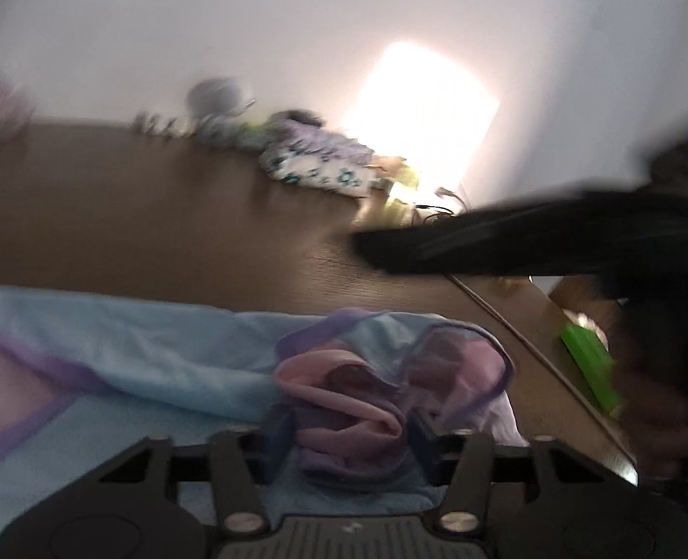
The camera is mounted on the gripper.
(1) I want to know how far the spot at column 172, row 274 is from the camera.
Solution: 24.3 cm
(2) If you measured straight from the spot at column 172, row 274 to the spot at column 116, row 404 with a ruler, what would you get?
Solution: 12.2 cm
(3) If I'm looking through this camera, how far away is the spot at column 43, row 286?
Solution: 17.6 cm
(4) What distance separates the spot at column 611, row 244 from the spot at column 518, row 71?
Solution: 97.1 cm
